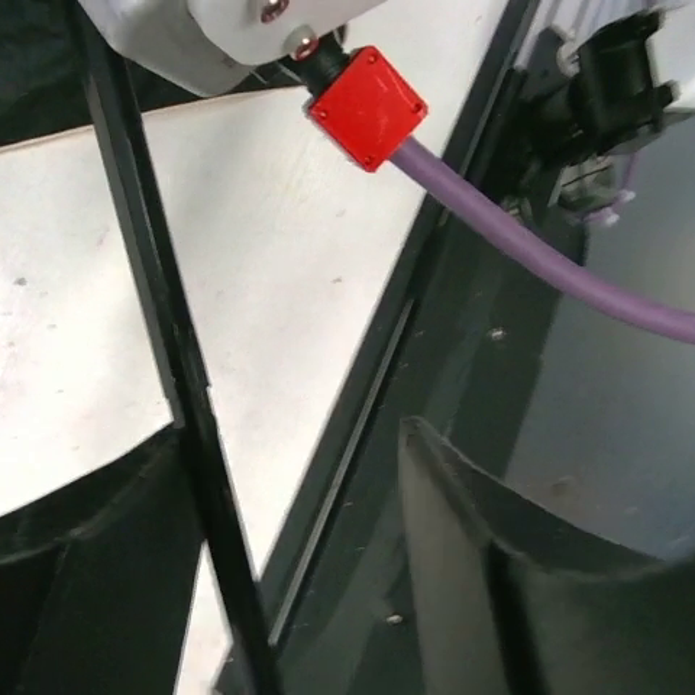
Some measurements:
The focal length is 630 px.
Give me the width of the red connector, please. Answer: around 0.7 inches
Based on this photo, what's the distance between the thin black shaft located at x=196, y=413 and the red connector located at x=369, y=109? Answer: around 2.7 inches
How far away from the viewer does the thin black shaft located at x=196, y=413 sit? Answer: around 4.8 inches
